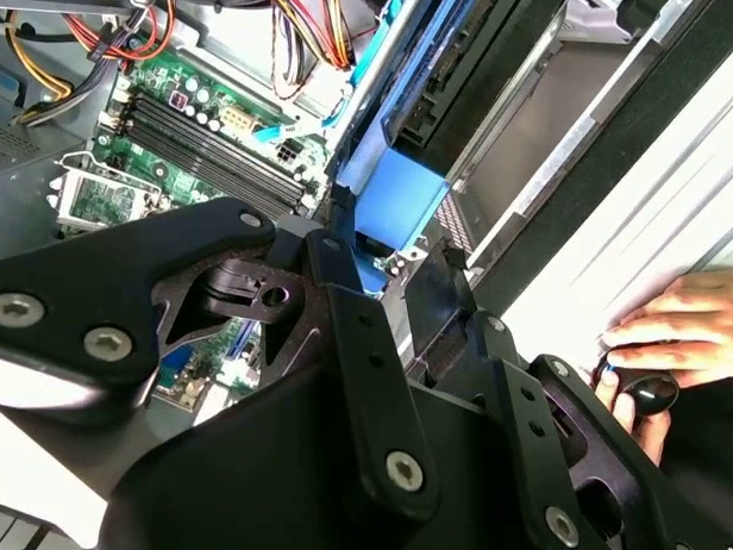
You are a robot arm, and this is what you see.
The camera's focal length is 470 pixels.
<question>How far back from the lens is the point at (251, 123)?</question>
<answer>Its depth is about 32.4 centimeters.</answer>
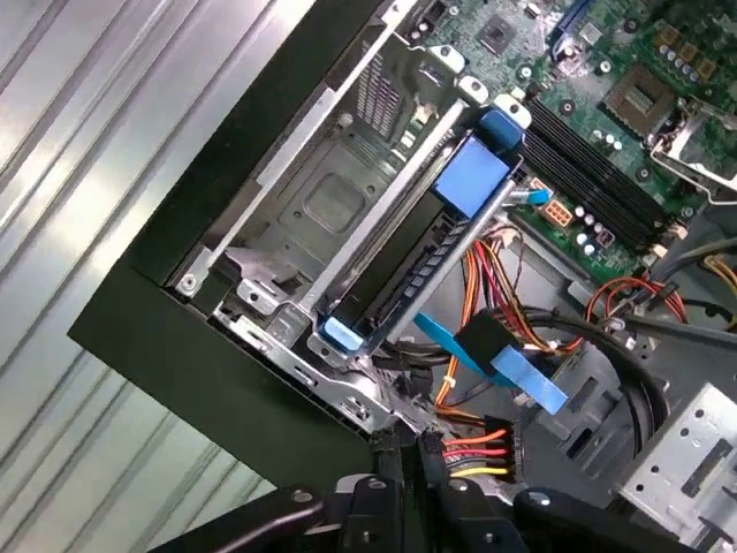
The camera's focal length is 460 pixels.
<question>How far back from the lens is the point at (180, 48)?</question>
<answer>Its depth is about 32.7 centimeters.</answer>
